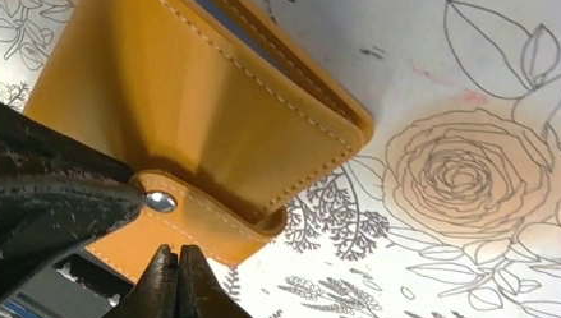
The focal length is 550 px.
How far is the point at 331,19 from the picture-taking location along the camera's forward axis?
128 mm

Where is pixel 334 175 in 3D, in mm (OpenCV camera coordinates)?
(14, 5, 154)

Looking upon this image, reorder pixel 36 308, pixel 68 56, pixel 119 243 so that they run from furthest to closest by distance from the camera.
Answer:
pixel 36 308, pixel 119 243, pixel 68 56

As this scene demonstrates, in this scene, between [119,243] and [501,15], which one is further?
[119,243]

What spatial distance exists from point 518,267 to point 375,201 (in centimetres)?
3.9

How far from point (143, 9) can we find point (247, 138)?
0.038 meters

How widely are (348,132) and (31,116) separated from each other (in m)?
0.093

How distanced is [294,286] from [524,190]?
0.080m

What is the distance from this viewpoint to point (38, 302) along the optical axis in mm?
266

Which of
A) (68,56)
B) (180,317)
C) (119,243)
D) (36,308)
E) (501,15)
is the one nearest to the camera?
(180,317)

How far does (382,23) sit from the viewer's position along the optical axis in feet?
0.412

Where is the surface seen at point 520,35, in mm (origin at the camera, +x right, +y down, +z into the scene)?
(46, -24, 119)

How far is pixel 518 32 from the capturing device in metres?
0.118

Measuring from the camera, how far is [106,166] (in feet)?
0.445

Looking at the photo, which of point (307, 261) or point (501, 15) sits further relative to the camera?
point (307, 261)

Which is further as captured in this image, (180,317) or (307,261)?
(307,261)

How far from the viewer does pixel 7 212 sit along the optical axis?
0.357 feet

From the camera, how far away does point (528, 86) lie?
0.407 feet

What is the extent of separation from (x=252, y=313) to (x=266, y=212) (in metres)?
0.071

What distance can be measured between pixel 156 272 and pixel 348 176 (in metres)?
0.060

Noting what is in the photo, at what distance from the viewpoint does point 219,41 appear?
0.120 m

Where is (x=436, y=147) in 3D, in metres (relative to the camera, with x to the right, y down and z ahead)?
(0.036, -0.002, 0.140)

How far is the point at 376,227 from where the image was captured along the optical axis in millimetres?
161
